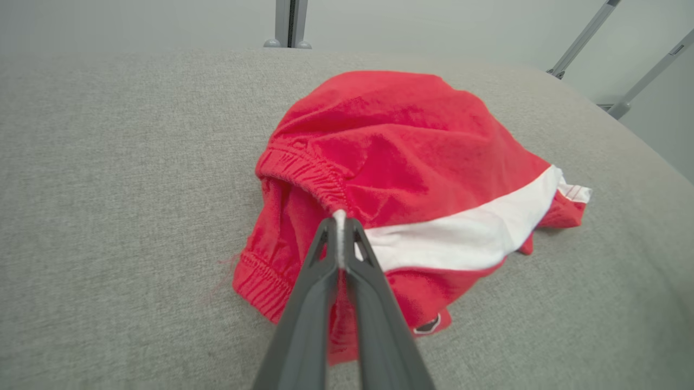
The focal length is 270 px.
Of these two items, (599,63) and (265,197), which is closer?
(265,197)

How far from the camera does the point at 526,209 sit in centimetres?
16.8

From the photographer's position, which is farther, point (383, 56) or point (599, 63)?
point (599, 63)

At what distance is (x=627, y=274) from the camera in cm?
21.5

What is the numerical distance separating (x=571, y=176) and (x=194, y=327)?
0.348 m

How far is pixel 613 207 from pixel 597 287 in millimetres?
120

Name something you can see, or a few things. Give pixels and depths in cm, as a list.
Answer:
- garment (411, 162): 12.3 cm

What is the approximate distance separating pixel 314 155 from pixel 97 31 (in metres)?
0.636

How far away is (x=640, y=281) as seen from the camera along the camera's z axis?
0.706ft

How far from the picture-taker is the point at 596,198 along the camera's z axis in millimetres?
259

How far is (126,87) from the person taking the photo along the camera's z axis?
0.210 meters

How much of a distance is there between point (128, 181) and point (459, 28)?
0.867 meters

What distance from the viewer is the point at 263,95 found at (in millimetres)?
235

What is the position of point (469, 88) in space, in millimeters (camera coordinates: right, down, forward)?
(159, -156, 344)

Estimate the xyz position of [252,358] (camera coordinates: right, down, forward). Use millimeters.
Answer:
(-43, 69, 120)

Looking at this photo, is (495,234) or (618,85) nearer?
(495,234)

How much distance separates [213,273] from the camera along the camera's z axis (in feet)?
0.443

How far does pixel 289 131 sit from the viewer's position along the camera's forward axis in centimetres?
13.7
